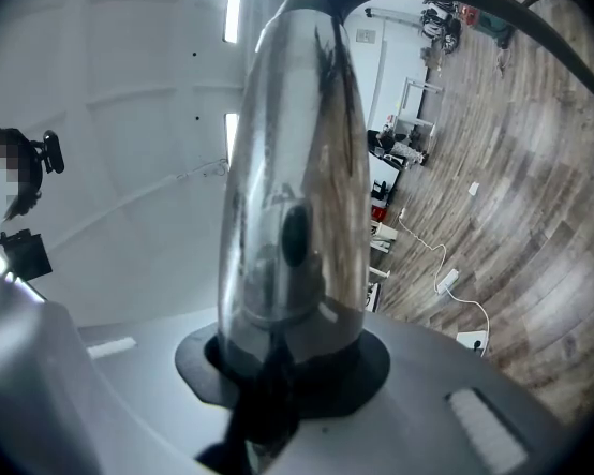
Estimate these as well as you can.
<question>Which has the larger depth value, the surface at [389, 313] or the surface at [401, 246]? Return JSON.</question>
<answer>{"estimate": "surface at [401, 246]"}</answer>
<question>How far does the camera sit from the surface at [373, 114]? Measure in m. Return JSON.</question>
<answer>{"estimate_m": 3.61}</answer>
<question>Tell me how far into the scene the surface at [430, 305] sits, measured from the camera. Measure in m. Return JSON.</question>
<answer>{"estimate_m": 1.13}</answer>
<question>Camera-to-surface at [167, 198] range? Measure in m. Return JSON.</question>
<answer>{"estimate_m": 2.18}</answer>
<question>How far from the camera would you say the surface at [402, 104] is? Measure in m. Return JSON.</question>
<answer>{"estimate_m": 2.19}</answer>
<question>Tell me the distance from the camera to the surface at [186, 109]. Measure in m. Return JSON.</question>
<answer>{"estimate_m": 1.70}</answer>
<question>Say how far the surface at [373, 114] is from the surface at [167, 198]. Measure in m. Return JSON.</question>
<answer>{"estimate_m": 5.41}</answer>
